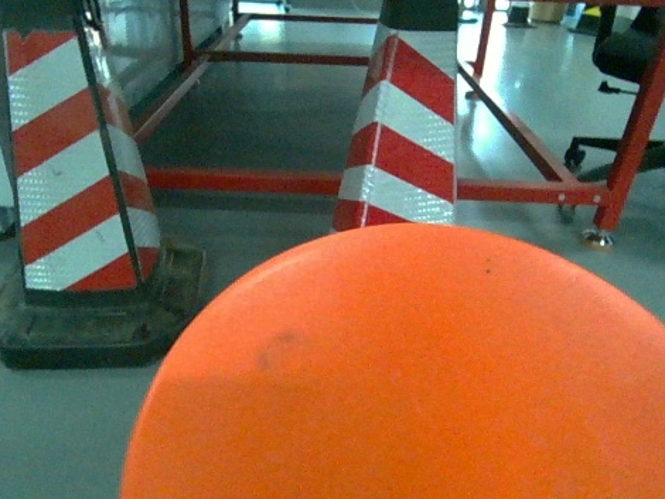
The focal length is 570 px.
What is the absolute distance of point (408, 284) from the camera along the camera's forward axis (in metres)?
0.092

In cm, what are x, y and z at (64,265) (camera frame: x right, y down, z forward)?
(-43.2, 2.5, 90.6)

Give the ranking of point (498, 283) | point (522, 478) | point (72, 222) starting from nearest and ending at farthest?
point (522, 478)
point (498, 283)
point (72, 222)

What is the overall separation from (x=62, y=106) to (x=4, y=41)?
4.31 inches

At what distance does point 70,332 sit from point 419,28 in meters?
0.722

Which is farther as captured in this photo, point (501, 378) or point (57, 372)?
point (57, 372)

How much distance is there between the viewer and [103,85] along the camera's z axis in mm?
850

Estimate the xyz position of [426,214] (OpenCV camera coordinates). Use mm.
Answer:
(156, -59, 962)

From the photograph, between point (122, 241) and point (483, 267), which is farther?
point (122, 241)

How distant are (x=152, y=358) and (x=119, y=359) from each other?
0.051 metres

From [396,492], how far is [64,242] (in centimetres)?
93.4

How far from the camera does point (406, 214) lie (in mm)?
953

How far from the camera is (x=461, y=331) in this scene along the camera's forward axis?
0.276 feet

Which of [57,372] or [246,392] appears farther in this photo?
[57,372]

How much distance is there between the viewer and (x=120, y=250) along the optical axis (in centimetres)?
91.4

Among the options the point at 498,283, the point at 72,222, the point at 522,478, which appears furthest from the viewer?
the point at 72,222

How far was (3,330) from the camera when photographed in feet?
2.961

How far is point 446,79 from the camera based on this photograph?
2.919ft

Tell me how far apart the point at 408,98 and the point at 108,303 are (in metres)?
0.590

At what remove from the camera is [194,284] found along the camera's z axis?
105.4 cm

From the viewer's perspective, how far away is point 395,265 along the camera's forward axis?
0.314 feet

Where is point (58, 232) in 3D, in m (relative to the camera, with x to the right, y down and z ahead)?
(-0.430, -0.026, 0.886)
